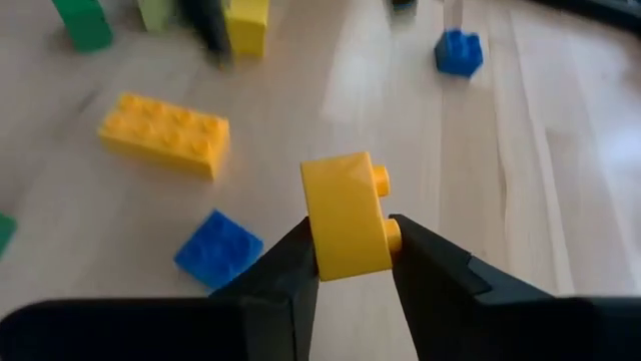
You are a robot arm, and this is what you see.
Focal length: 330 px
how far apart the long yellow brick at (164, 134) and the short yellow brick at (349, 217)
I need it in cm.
Approximately 13.8 cm
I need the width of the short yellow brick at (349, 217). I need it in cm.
Approximately 1.9 cm
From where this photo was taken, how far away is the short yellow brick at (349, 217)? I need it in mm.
Approximately 86 mm
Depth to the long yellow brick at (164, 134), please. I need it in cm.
Approximately 18.0 cm
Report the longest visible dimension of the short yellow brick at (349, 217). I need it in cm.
Approximately 3.2 cm
